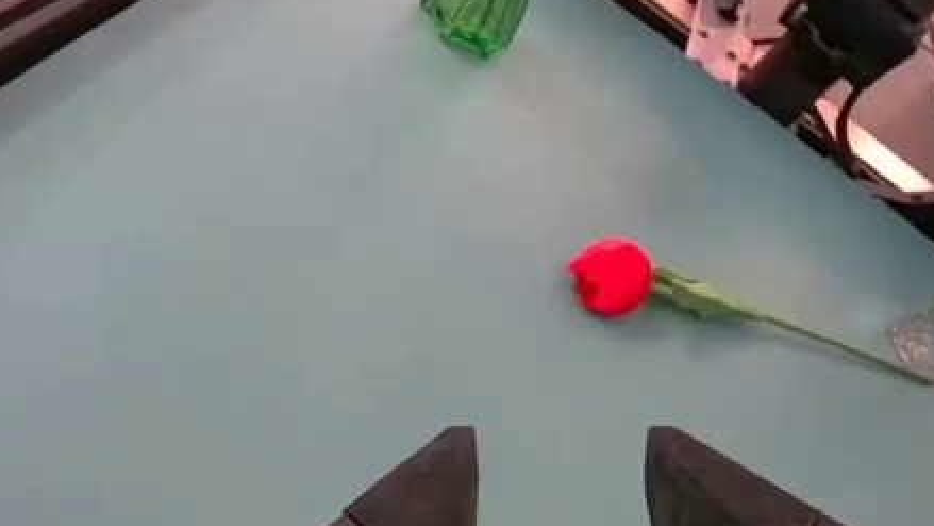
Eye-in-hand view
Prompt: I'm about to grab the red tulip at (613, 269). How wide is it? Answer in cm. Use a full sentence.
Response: The red tulip at (613, 269) has a width of 4.6 centimeters.

